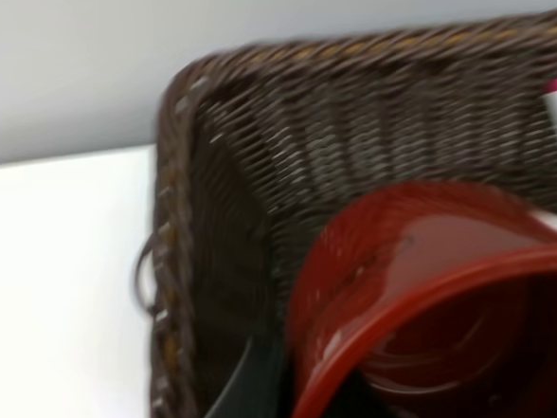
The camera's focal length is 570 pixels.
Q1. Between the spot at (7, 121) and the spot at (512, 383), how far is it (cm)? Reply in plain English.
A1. About 28 cm.

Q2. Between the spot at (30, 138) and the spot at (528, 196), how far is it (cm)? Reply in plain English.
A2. About 27 cm.

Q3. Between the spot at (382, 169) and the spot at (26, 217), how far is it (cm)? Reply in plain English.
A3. About 18 cm.

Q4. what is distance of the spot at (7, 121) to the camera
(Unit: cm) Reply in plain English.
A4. About 32 cm from the camera.

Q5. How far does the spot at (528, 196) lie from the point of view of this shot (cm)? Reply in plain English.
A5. Roughly 28 cm.

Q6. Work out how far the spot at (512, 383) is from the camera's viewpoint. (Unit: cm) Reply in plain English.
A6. I'd say 15 cm.

